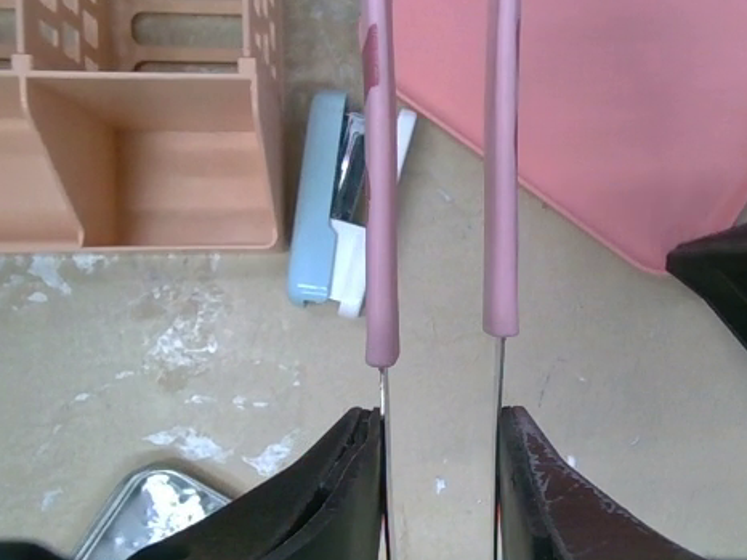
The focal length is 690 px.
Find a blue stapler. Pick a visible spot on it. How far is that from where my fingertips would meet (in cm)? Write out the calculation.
Where the fingertips would meet: at (442, 422), depth: about 14.8 cm
Blue stapler: at (324, 254), depth: about 32.3 cm
Ahead = object depth - fingertip depth = 32.3 - 14.8 = 17.5 cm
Right of the fingertips: about -6.4 cm
Down from the fingertips: about -4.9 cm
Total distance = sqrt(ahead^2 + right^2 + down^2) = sqrt(17.5^2 + (-6.4)^2 + (-4.9)^2) = 19.3 cm
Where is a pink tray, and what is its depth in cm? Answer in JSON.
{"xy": [696, 10], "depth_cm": 37.4}
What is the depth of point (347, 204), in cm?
32.5
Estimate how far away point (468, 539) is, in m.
0.364
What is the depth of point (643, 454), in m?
0.377
